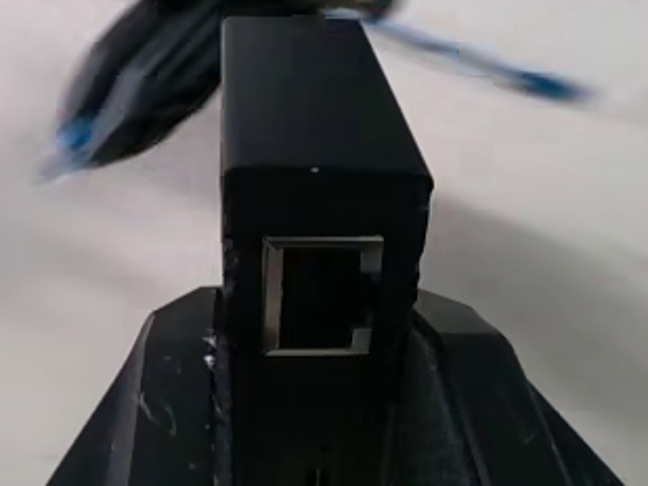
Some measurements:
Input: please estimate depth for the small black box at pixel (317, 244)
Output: About 81 millimeters.
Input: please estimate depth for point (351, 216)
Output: About 80 millimeters.
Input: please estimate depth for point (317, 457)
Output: About 90 millimeters.
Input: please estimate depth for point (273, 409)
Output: About 87 millimeters.
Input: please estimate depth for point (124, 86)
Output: About 227 millimeters.
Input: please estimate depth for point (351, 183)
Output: About 79 millimeters.
